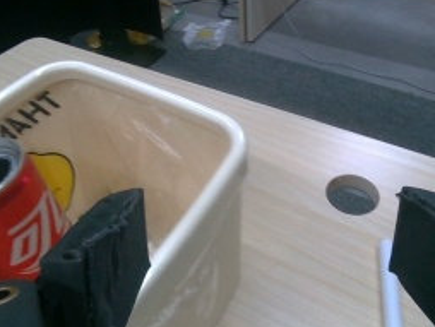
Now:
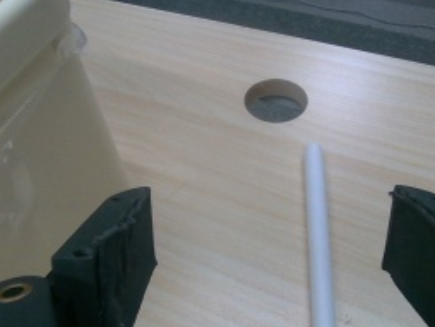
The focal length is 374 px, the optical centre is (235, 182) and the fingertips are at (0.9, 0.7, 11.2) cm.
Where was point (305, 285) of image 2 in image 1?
out of view
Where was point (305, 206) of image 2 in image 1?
[381, 292]
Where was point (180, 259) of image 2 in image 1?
out of view
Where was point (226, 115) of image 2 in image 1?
[311, 204]
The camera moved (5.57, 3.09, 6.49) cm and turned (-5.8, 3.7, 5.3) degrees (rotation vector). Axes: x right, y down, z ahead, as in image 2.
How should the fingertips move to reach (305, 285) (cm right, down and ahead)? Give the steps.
In image 1: out of view, so can't triangulate
Depth by eye ~ 21.1 cm
Right of the camera = (x - centre x) * depth / focal length = (305 - 235) * 21.1 / 374 = 3.9 cm
Down from the camera = (y - centre y) * depth / focal length = (285 - 182) * 21.1 / 374 = 5.8 cm
From the fingertips = (right, down, depth) - fingertips = (3.9, 5.8, 21.1) - (0.9, 0.7, 11.2) = (3.0, 5.1, 9.9) cm
Would closing now pinch that exact spot? no
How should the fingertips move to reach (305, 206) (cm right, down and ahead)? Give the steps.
In image 1: (381, 292)
Lens distortion: small
Without the rotation = (381, 292) rotated by (5.8, -3.7, -5.3) degrees = (358, 238)
Shift in x = 358 - 305 = 53 px
Pixels from centre = 358 - 235 = 123 px
Depth = (focal length * move right - pixels from centre * move ahead) / shift = (374 * 5.57 - 123 * 6.49) / 53 = (2083.18 - 798.27) / 53 = 1284.91 / 53 = 24.2 cm
Right of the camera = (x - centre x) * depth / focal length = (305 - 235) * 24.2 / 374 = 4.5 cm
Down from the camera = (y - centre y) * depth / focal length = (206 - 182) * 24.2 / 374 = 1.6 cm
From the fingertips = (right, down, depth) - fingertips = (4.5, 1.6, 24.2) - (0.9, 0.7, 11.2) = (3.6, 0.9, 13.0) cm
Would closing now pinch that exact spot? no
